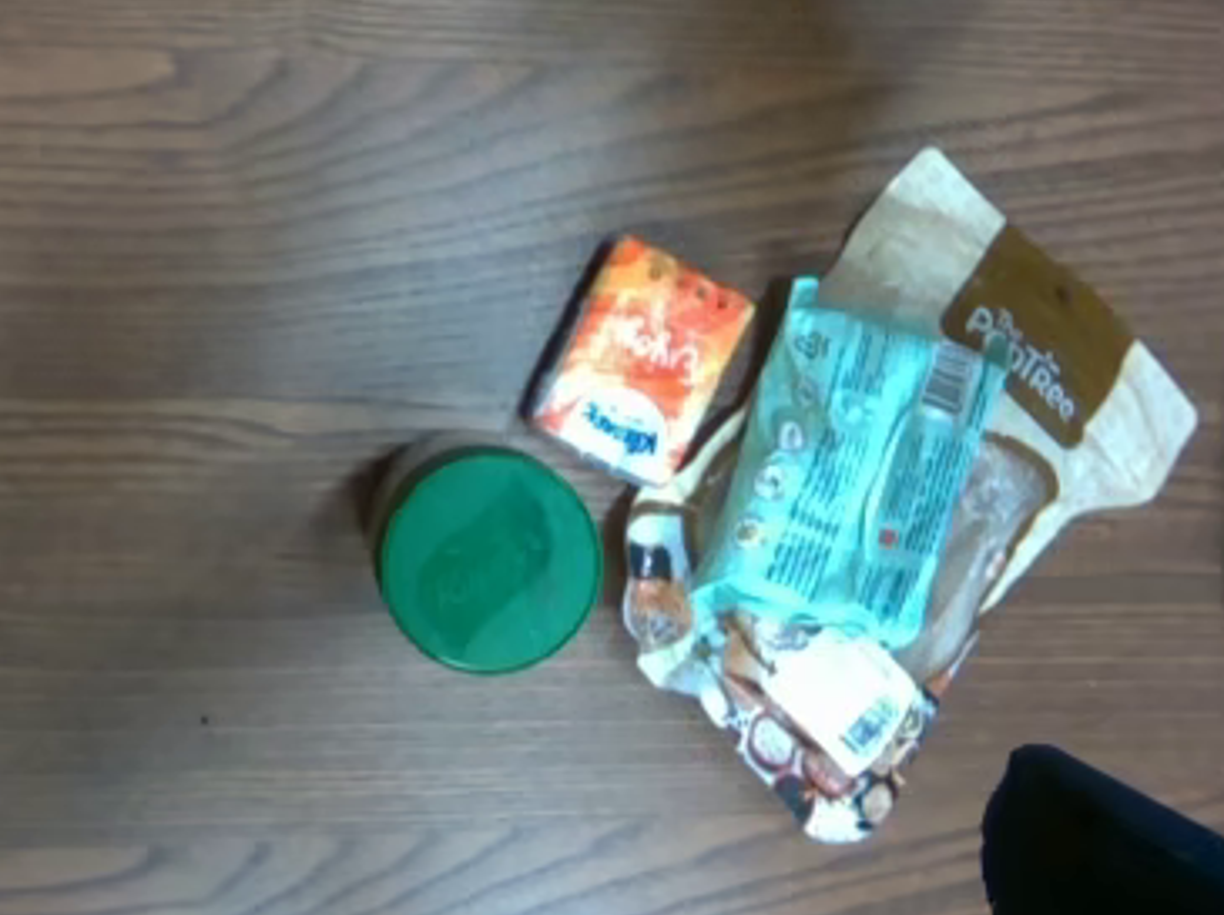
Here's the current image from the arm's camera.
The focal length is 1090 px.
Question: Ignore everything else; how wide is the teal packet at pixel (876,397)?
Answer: About 7.3 centimeters.

